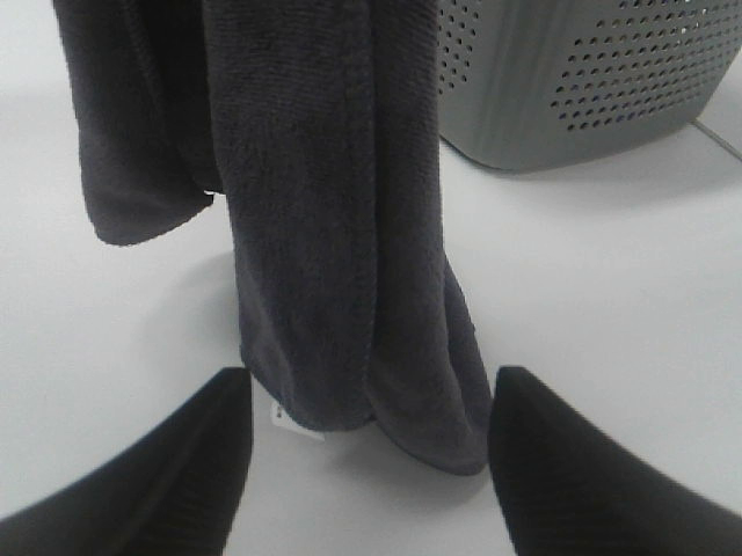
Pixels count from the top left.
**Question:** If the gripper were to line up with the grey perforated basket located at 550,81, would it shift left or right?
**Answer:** right

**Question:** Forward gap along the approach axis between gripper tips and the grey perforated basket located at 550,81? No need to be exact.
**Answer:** 17 cm forward.

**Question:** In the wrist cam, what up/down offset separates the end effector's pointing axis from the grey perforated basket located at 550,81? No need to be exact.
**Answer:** Looks like 5 cm up.

